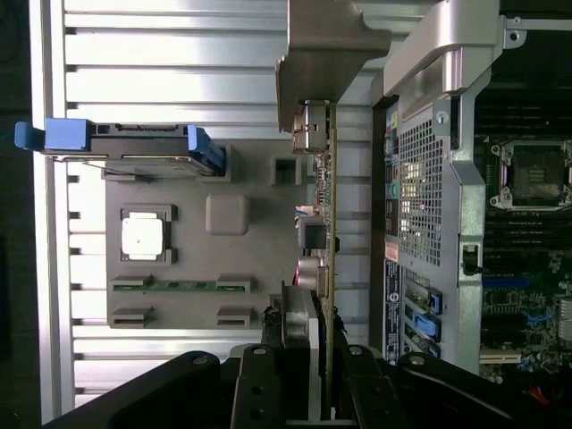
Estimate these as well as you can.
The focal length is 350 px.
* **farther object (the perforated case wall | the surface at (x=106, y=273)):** The surface at (x=106, y=273)
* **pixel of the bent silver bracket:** (x=326, y=54)
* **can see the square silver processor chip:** Yes
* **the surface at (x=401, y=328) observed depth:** 38 cm
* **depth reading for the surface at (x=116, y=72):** 38 cm
